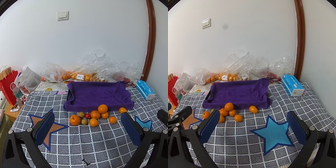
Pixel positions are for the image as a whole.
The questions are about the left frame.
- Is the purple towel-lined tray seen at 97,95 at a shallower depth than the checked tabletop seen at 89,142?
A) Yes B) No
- B
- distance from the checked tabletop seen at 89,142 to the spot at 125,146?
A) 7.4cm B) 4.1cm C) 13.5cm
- C
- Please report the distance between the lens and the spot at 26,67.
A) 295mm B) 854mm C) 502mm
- C
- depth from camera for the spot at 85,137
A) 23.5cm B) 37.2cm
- A
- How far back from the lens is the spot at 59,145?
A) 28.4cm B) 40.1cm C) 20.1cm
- C
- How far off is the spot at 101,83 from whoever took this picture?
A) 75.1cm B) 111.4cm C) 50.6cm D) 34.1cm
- C
